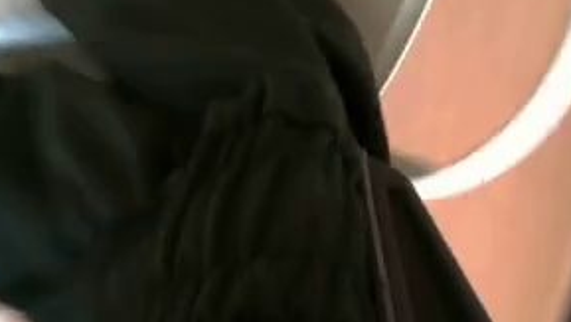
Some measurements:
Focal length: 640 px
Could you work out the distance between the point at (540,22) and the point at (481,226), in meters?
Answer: 0.229 metres.
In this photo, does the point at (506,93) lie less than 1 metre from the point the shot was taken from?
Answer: Yep.
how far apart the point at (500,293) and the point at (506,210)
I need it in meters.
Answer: 0.103 metres.
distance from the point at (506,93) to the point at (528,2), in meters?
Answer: 0.096 metres.
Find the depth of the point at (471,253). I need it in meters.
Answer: 0.729 metres.
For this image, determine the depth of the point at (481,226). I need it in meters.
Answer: 0.727 metres.
